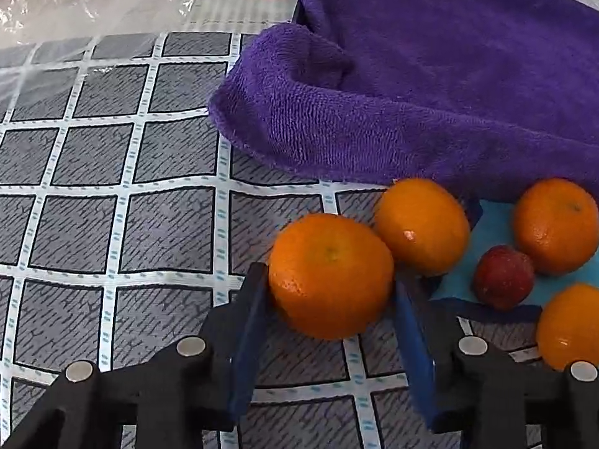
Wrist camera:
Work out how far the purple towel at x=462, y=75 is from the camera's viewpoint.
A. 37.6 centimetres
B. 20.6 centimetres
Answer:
B.
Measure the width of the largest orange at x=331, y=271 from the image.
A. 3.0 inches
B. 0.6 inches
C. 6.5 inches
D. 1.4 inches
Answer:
D.
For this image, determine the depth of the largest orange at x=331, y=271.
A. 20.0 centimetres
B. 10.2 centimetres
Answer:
B.
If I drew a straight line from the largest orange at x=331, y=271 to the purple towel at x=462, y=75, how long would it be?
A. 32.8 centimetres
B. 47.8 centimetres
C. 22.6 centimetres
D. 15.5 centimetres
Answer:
D.
